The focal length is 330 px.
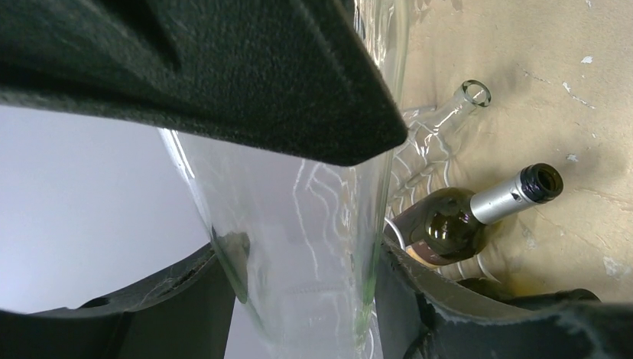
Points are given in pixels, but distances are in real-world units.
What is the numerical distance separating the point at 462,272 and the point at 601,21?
0.251 m

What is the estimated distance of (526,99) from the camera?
0.276 metres

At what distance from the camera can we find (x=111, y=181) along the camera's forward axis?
60.8cm

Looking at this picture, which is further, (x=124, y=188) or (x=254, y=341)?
(x=254, y=341)

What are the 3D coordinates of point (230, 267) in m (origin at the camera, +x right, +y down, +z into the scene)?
(-0.032, 0.033, 0.122)

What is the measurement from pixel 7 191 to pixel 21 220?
0.182 ft

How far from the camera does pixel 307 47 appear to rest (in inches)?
1.81

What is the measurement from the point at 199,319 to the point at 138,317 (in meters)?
0.034

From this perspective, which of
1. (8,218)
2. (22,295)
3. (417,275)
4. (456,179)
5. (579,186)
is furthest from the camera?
(22,295)

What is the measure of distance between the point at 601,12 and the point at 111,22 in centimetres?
29.0

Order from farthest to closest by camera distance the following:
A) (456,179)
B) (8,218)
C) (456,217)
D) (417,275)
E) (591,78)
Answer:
(8,218)
(456,179)
(456,217)
(591,78)
(417,275)

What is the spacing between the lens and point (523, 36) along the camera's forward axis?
269 mm

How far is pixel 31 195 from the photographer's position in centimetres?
58.2

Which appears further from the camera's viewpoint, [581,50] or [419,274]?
[581,50]

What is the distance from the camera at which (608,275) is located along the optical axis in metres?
0.237

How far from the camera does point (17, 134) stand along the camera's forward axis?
1.795 feet

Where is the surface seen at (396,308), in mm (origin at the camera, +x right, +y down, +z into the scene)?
(25, 40, 101)

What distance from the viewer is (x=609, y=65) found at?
214mm

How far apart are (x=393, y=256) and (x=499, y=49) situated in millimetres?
271

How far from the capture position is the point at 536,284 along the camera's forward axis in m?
0.298

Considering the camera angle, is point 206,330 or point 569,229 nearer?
point 206,330

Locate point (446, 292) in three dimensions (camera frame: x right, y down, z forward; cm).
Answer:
(3.2, 2.8, 7.9)

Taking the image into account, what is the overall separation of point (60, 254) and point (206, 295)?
702 millimetres
